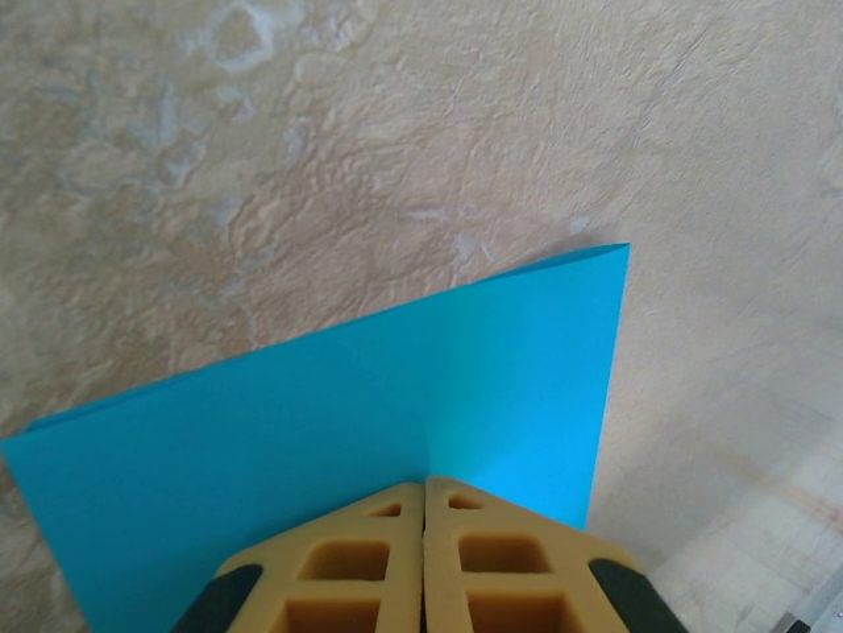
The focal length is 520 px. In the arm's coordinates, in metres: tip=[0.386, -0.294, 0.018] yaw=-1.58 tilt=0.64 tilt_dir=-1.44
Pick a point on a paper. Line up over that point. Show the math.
Paper: at (476, 383)
Where the gripper would land: (420, 500)
Offset right in the picture ~ 0.011 m
Offset up in the picture ~ 0.021 m
Picture right, in the arm's axes = (cos(yaw), sin(yaw)) = (cos(-1.58), sin(-1.58)) = (-0.009, -1.000)
Picture up, in the arm's axes = (-sin(yaw), cos(yaw)) = (1.000, -0.009)
Move = offset right * picture right + offset up * picture up = 0.011 * (-0.009, -1.000) + 0.021 * (1.000, -0.009) = (0.021, -0.011) m
Target = tip + move = (0.386, -0.294) + (0.021, -0.011) = (0.407, -0.305) m
Length of the move = sqrt(0.021**2 + (-0.011)**2) = 0.024 m
Lined up before moving (within 0.02 m)? 0.024 >= 0.02, so no
